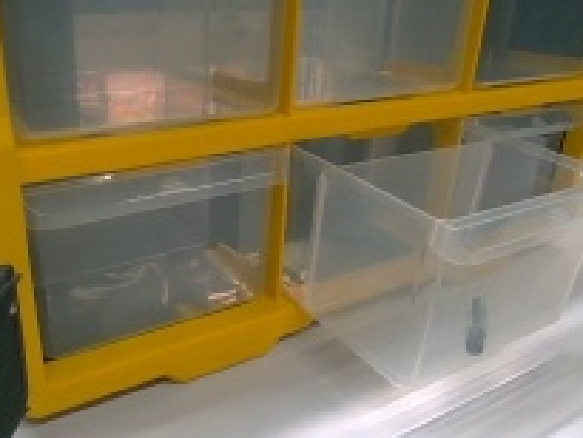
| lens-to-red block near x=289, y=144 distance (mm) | Red block not found |
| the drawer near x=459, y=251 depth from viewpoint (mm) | 221 |
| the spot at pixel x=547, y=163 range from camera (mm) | 310 |
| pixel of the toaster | Toaster not found |
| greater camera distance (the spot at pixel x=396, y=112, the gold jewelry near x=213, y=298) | Not found |
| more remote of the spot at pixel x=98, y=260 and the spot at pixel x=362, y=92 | spot at pixel x=362, y=92 |
